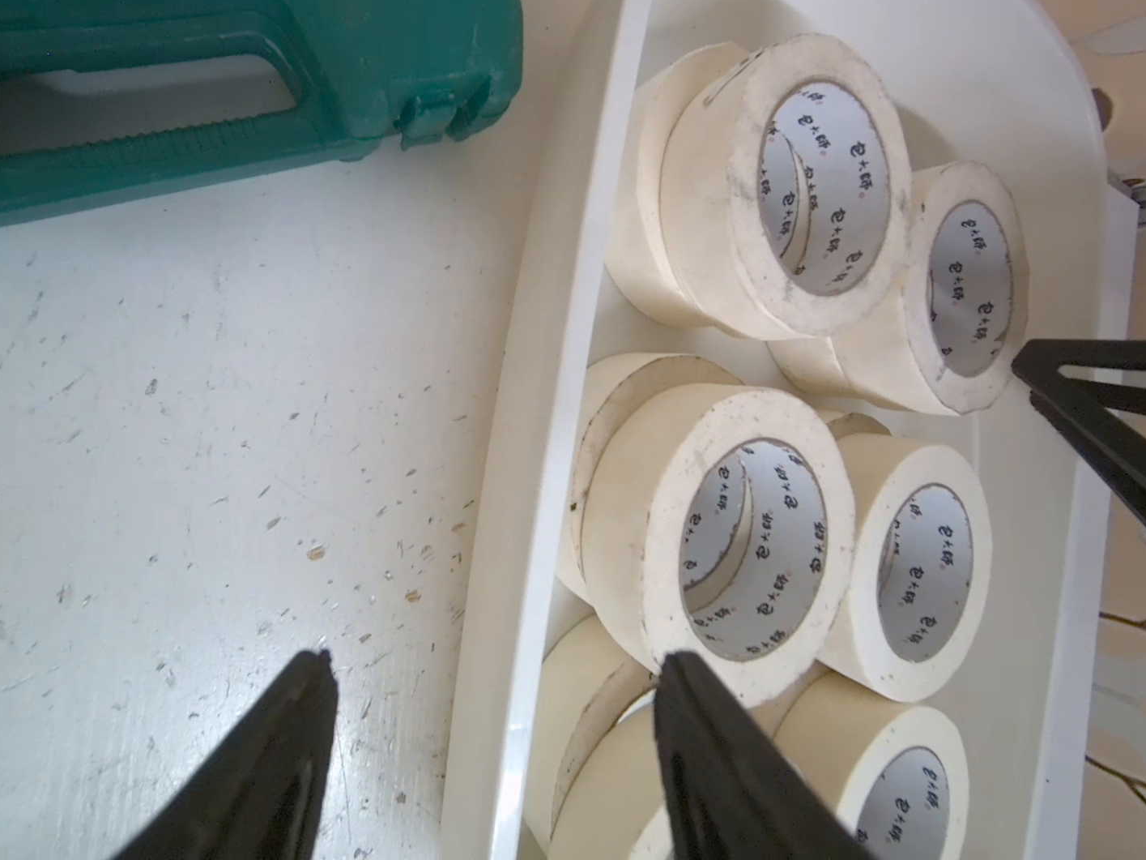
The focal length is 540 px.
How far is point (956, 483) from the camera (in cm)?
26.9
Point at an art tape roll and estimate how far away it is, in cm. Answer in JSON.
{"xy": [925, 358], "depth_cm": 25.7}
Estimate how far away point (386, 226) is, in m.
0.219
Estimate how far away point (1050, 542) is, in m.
0.305
